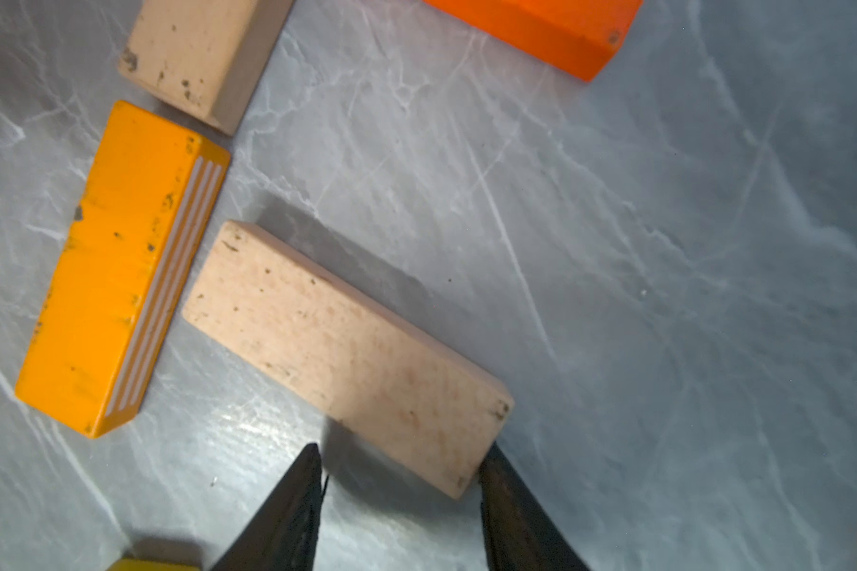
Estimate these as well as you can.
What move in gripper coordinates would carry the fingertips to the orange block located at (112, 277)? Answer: left 8.2 centimeters; up 4.8 centimeters; forward 1.7 centimeters
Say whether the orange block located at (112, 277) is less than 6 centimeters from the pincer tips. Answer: no
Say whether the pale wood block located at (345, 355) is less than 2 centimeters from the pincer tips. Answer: no
